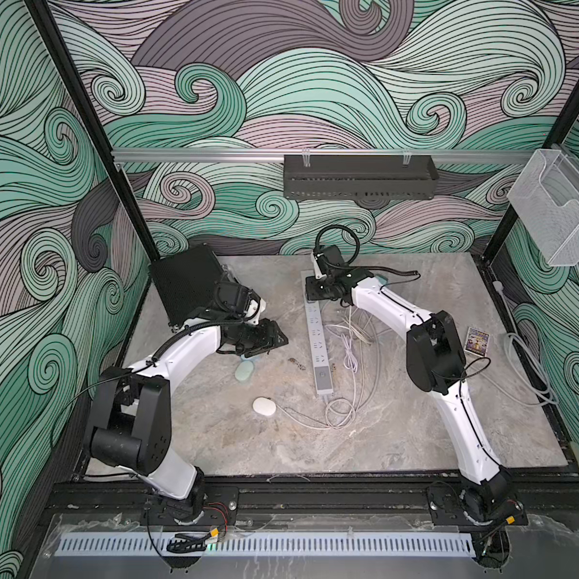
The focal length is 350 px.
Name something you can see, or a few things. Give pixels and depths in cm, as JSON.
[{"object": "white power strip", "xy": [323, 367], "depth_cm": 93.4}, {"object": "white earbud case", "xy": [264, 406], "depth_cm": 87.6}, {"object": "black base rail", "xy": [503, 505], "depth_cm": 68.5}, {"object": "lavender coiled cable", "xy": [350, 361], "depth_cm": 95.2}, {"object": "grey cable right edge", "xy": [529, 378], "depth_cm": 96.2}, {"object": "white slotted cable duct", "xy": [70, 546], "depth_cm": 70.7}]
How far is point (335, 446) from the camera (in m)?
0.83
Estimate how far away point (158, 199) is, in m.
1.10
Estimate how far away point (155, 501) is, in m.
0.75
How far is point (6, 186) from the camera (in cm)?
66.0
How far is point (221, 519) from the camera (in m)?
0.72
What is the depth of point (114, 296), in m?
1.03
